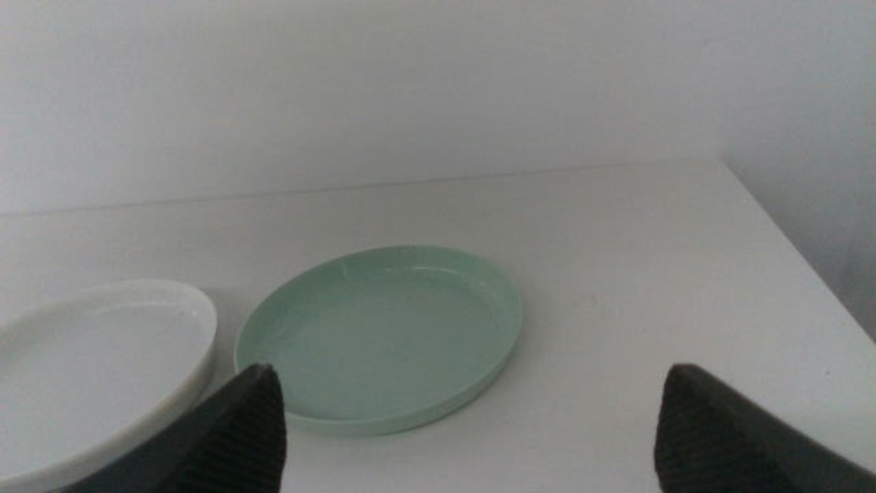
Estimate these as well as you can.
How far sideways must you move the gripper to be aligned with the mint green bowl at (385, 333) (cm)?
left by 4.1
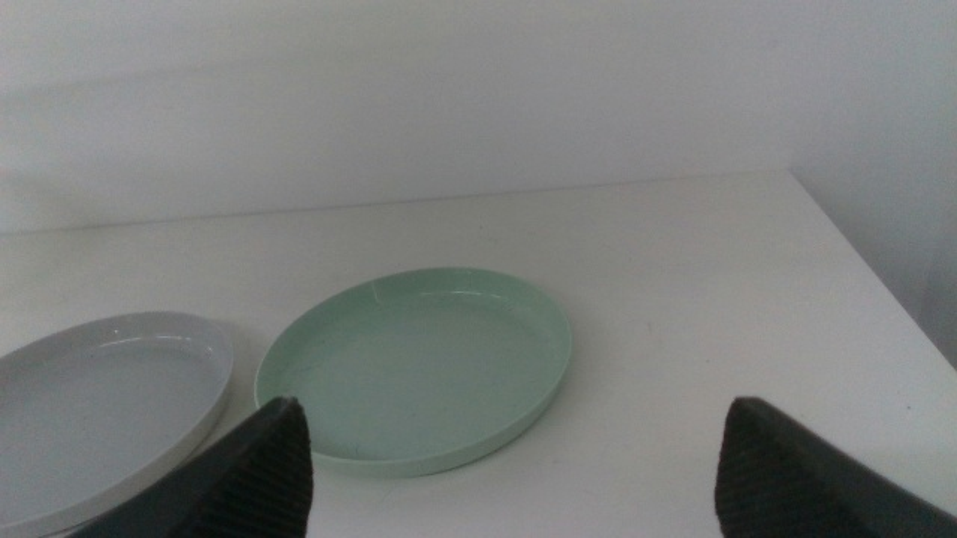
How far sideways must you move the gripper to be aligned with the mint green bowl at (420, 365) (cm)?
left by 4.1
